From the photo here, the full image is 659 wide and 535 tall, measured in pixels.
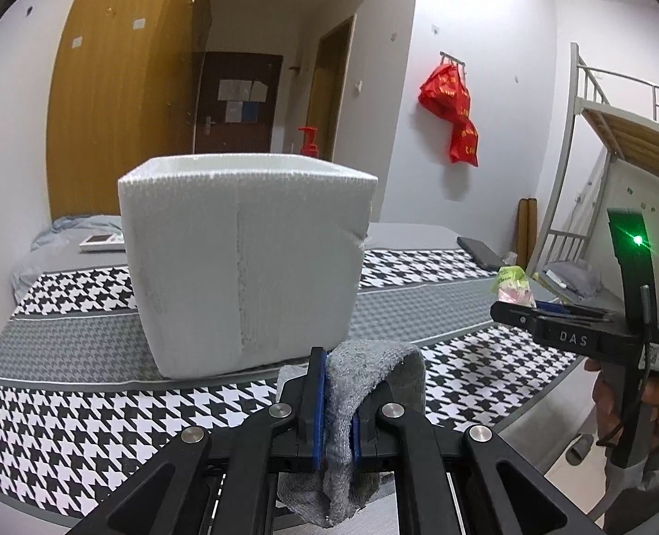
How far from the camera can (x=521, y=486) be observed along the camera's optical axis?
42 millimetres

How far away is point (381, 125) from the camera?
57.94 inches

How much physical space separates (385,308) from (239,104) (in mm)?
3801

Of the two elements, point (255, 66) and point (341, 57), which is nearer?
point (341, 57)

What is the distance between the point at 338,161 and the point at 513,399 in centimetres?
204.1

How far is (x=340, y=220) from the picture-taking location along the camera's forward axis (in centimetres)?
20.1

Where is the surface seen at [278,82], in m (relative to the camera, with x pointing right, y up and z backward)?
(-0.686, 2.488, -3.194)

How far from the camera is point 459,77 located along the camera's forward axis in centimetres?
123.0

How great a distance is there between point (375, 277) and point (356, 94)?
1781 millimetres

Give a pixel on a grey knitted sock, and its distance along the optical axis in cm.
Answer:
(370, 376), 9.3 cm

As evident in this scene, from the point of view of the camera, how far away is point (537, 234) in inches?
78.62

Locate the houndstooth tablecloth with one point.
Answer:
[101, 422]

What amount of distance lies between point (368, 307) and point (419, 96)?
4.608 feet

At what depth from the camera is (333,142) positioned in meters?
2.09

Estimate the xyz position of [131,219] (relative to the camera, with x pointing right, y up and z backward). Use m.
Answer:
(-0.114, 0.029, -0.134)

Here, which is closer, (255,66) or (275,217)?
(275,217)

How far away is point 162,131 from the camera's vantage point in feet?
4.73

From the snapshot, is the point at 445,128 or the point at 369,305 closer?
the point at 369,305

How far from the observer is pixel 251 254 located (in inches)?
7.09

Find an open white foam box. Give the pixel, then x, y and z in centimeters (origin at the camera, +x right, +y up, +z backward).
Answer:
[245,265], at (-5.5, 0.2, -18.2)
